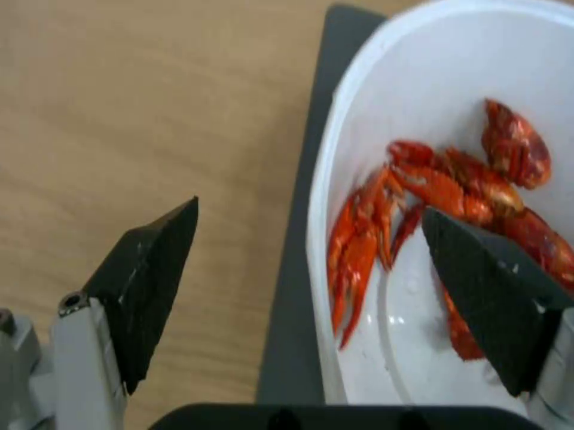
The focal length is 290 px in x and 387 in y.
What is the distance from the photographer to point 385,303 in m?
0.198

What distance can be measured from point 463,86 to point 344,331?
0.140 metres

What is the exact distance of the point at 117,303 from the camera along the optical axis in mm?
74

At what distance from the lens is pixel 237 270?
199 mm

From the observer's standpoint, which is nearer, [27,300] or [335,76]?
[27,300]

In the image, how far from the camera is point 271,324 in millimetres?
187

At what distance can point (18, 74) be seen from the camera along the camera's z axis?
0.243 metres

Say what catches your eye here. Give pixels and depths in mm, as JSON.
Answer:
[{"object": "bowl", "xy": [442, 71], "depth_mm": 179}]

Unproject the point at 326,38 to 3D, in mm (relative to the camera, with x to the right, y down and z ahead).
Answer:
(39, -132, 288)

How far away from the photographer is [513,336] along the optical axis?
0.077 meters

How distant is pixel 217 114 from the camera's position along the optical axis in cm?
24.4

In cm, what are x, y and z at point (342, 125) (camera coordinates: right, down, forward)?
(2.7, -3.3, 14.3)

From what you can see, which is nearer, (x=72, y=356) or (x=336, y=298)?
(x=72, y=356)

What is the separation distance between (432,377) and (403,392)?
0.069 ft

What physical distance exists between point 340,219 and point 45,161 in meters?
0.221

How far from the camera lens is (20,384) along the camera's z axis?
0.226ft

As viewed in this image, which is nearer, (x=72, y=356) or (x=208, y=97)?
(x=72, y=356)

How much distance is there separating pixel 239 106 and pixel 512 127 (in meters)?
0.198
